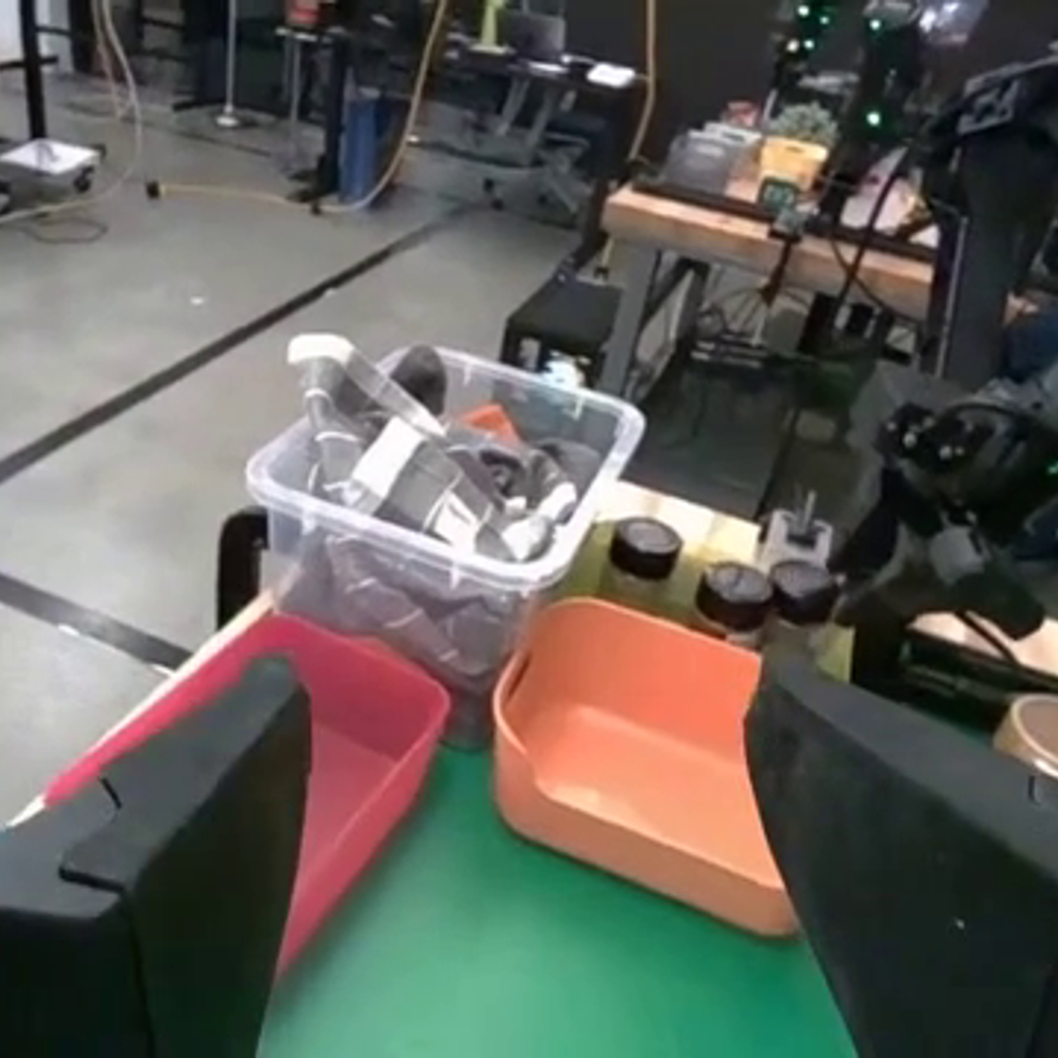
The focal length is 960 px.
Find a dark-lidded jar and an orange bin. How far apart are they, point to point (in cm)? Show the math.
Dark-lidded jar: at (733, 606), depth ≈ 57.4 cm
Orange bin: at (621, 692), depth ≈ 60.5 cm
Difference in the image plane ≈ 8.3 cm
Depth difference = 60.5 - 57.4 = 3.1 cm
Distance = √(difference in the image plane² + depth difference²) = √(8.3² + 3.1²) = 8.9 cm
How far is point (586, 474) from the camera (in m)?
0.62
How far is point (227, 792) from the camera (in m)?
0.07
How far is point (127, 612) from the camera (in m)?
2.04
